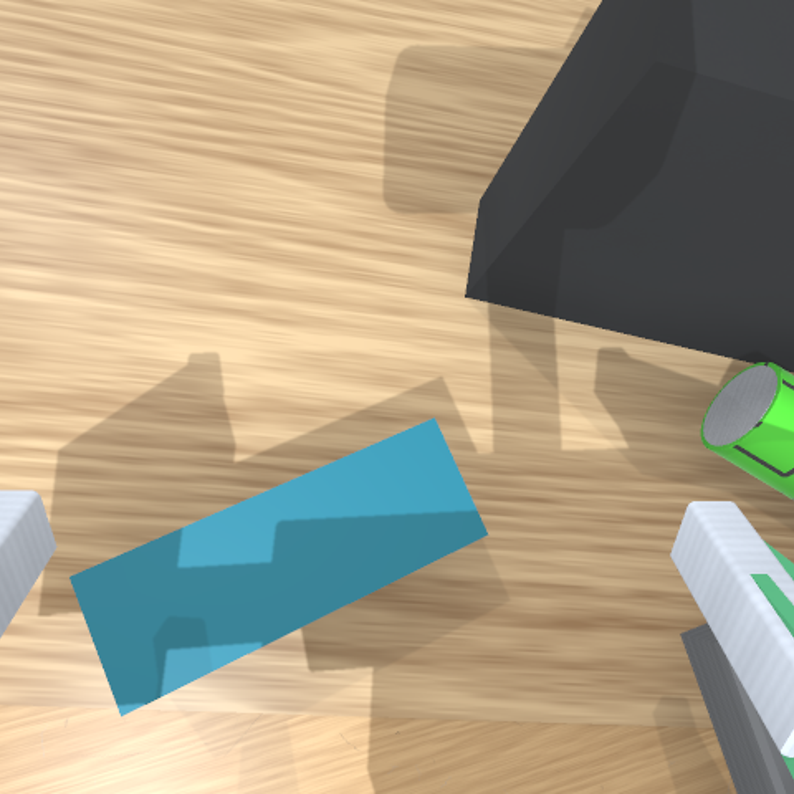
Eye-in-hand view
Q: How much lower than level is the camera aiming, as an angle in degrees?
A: 75
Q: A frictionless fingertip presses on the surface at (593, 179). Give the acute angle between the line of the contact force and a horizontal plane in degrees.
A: 0
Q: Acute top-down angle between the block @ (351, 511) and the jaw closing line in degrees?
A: 25
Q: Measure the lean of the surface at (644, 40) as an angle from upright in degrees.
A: 0
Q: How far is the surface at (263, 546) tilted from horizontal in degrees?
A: 0
